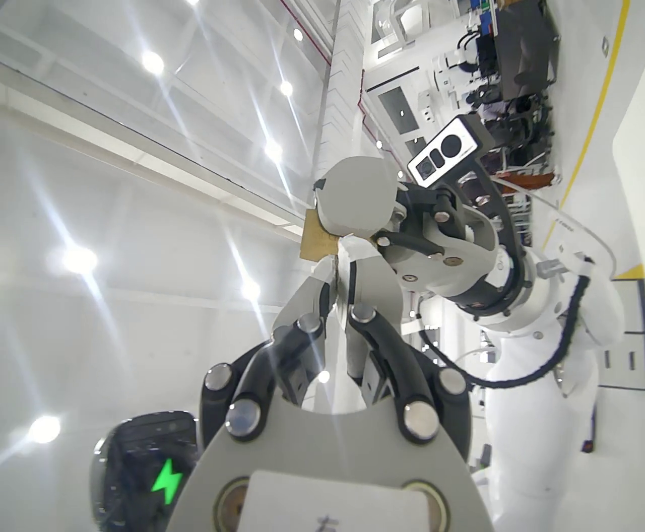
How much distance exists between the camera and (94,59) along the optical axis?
2.273 meters

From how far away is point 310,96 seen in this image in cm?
493.5

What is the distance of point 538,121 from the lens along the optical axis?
332.2 cm

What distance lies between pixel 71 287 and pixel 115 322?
52.8cm

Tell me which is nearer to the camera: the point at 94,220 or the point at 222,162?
the point at 94,220

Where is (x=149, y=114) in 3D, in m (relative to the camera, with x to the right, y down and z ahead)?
(-2.162, -1.663, 2.717)

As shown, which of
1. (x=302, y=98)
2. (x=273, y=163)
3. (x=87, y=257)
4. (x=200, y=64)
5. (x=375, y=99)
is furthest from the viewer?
(x=375, y=99)

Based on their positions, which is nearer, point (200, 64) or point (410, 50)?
point (200, 64)

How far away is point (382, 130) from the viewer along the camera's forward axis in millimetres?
6342

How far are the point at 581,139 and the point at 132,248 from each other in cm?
513.3

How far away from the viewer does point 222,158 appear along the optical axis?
3448 millimetres

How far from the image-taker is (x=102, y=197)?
237.5cm

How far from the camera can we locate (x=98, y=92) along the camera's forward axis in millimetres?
2310

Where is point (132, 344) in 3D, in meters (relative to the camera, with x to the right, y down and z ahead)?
(-2.161, 1.005, 2.472)

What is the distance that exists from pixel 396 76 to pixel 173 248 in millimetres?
5602

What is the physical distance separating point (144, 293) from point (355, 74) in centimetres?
556.5

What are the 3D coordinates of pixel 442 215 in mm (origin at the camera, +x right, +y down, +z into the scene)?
(75, -25, 161)

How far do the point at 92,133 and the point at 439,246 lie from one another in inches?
126.43

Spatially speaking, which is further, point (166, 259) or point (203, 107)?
point (203, 107)

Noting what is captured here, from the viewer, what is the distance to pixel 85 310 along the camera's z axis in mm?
2204

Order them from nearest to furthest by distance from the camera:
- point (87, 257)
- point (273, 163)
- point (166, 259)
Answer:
point (87, 257)
point (166, 259)
point (273, 163)

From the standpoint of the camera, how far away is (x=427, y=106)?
5201 mm

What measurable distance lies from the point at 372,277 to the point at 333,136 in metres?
5.123
